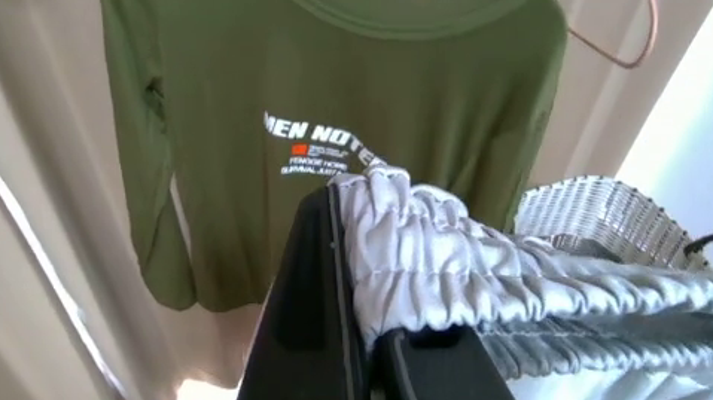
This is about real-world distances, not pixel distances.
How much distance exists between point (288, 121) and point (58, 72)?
28.9 centimetres

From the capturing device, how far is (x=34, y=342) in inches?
28.32

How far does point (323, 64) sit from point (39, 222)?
0.415m

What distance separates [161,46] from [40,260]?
34.6cm

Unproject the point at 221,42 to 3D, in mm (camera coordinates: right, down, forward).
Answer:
(-132, -153, 472)

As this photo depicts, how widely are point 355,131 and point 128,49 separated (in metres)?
0.259

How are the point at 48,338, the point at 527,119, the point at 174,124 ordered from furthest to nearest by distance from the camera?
the point at 48,338 > the point at 174,124 > the point at 527,119

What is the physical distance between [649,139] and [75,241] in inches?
52.54

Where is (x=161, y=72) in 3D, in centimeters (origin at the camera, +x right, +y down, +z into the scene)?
(-21.0, -13.8, 51.8)

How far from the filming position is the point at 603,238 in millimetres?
1132

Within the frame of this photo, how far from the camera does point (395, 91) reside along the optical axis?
0.455 metres

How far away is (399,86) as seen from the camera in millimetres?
451

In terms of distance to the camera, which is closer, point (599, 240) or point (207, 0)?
point (207, 0)

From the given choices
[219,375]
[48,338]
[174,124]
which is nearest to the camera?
[174,124]

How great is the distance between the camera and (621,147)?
133.0cm

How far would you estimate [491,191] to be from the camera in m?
0.476

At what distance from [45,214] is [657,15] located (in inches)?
44.97

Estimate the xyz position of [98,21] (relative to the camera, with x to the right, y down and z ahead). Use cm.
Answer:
(-28.0, -19.5, 51.8)

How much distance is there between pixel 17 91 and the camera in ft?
1.647

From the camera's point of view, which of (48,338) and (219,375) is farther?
(219,375)

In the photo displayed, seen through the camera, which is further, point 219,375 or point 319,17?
point 219,375

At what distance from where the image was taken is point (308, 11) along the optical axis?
1.406 ft

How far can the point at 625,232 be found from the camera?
1.088 m
